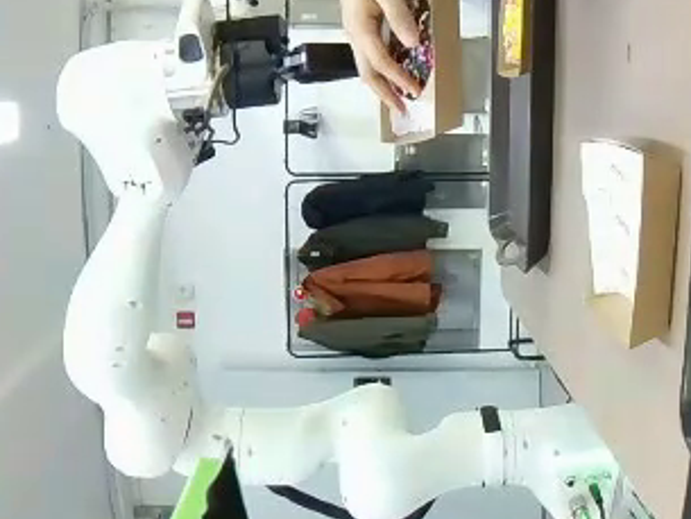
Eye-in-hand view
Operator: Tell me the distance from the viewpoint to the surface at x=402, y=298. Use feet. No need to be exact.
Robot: about 14 ft
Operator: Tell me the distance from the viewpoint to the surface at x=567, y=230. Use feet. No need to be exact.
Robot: about 3 ft
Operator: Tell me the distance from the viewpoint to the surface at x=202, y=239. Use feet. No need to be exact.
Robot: about 15 ft
